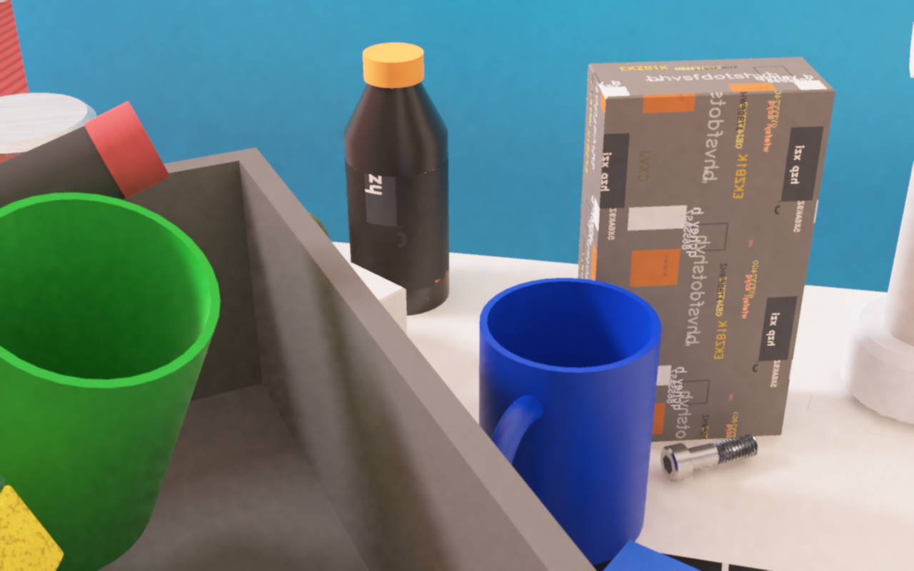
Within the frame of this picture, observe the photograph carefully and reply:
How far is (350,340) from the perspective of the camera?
42.2 centimetres

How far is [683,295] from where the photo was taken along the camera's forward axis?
19.93 inches

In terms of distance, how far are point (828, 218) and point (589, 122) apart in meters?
0.370

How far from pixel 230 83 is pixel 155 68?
2.21 inches

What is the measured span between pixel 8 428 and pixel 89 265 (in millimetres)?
74

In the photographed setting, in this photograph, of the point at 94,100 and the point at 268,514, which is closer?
the point at 268,514

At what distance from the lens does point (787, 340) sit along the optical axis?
1.711 feet

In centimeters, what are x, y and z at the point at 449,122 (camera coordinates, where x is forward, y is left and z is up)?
(83.2, 0.5, 11.3)

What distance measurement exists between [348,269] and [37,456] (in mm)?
128

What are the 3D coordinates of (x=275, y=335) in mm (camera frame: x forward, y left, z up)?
(531, 80, -22)

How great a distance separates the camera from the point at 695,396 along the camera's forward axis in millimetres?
533

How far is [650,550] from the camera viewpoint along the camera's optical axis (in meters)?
0.433

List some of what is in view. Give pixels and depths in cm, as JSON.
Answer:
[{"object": "bolt", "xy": [705, 455], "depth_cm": 51.7}, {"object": "mug", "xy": [574, 407], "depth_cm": 43.5}]

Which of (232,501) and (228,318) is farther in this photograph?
(228,318)

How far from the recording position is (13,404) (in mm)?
350

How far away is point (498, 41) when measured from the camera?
79.6 cm

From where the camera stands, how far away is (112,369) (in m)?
0.450

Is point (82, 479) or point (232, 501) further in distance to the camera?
point (232, 501)
